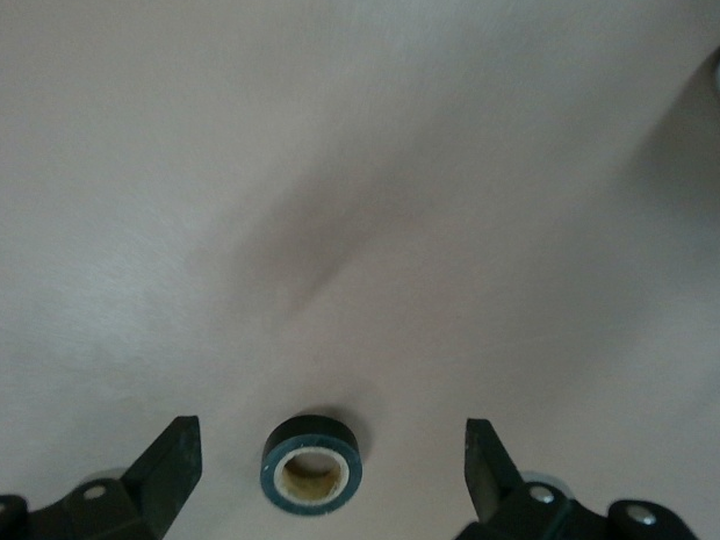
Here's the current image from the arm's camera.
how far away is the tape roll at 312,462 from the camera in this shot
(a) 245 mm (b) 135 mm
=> a
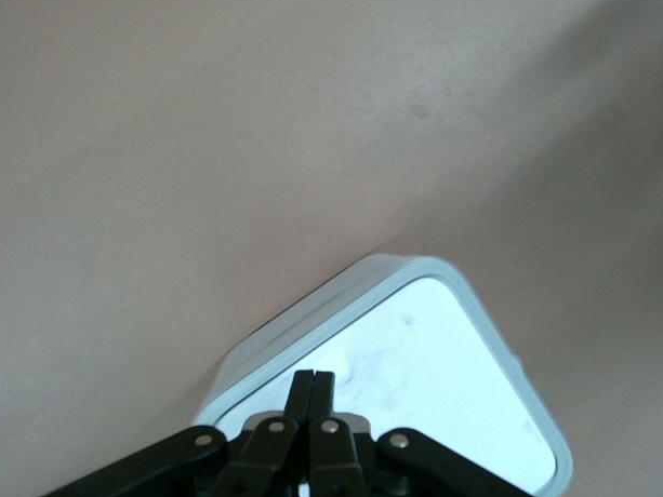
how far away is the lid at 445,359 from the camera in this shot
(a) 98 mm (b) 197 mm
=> b
